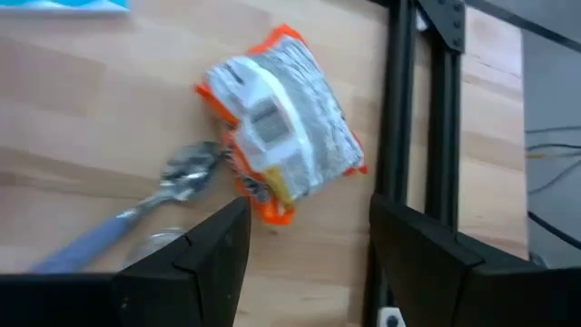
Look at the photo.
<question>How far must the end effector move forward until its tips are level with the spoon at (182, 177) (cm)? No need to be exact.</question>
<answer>about 10 cm</answer>
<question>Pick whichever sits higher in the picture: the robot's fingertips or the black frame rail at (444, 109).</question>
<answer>the black frame rail at (444, 109)</answer>
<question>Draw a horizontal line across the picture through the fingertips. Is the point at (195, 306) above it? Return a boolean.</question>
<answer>false</answer>
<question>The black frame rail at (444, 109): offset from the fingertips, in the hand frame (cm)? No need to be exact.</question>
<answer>right 13 cm, up 0 cm, forward 18 cm</answer>
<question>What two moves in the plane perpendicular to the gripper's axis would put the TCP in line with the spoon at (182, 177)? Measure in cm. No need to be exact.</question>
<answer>left 9 cm, down 3 cm</answer>
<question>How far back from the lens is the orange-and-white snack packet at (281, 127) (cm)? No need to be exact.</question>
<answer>about 20 cm</answer>
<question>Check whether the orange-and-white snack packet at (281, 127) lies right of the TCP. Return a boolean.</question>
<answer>false</answer>
